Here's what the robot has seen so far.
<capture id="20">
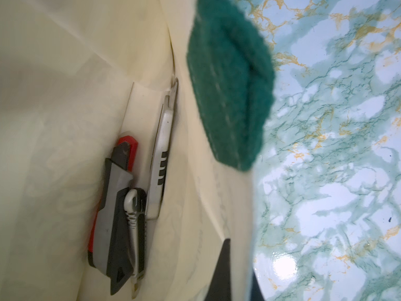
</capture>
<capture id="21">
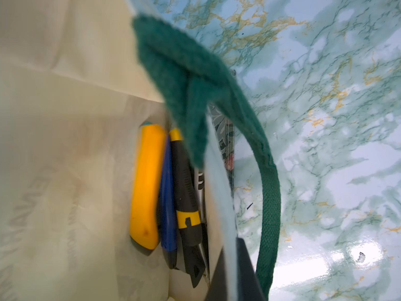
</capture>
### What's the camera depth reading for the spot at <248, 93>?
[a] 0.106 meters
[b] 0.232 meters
b

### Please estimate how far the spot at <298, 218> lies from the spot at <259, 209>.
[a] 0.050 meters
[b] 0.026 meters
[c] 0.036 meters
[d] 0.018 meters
a

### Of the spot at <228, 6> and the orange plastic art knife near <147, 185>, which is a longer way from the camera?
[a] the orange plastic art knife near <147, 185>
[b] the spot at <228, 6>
b

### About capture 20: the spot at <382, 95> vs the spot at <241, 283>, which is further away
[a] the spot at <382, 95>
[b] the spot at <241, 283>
a

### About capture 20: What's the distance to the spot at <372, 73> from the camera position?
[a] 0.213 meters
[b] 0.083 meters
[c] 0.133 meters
a

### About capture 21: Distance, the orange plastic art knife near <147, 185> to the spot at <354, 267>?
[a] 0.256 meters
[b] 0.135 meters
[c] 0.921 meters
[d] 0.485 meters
a

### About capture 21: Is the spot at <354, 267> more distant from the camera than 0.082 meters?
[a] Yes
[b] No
a

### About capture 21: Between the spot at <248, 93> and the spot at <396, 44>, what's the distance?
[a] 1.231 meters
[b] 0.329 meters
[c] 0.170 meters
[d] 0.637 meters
c

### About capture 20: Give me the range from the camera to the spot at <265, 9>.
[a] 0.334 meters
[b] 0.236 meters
b

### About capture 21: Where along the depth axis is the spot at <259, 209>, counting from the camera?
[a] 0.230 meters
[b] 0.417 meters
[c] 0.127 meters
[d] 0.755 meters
a

